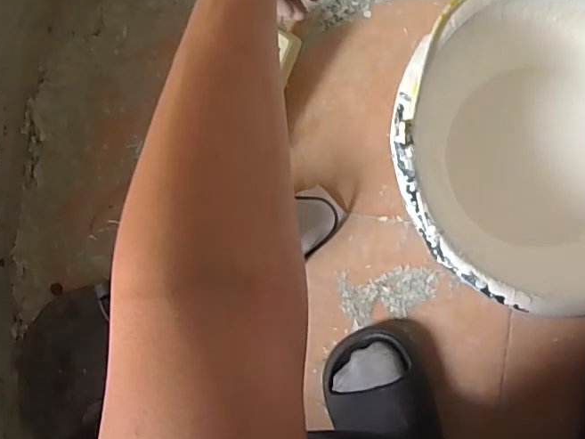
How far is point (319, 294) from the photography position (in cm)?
64.3

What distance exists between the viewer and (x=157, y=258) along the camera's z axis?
18.9 centimetres

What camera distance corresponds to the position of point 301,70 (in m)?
0.64

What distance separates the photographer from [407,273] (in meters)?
0.61

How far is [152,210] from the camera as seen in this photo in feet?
0.65

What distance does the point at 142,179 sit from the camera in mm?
206
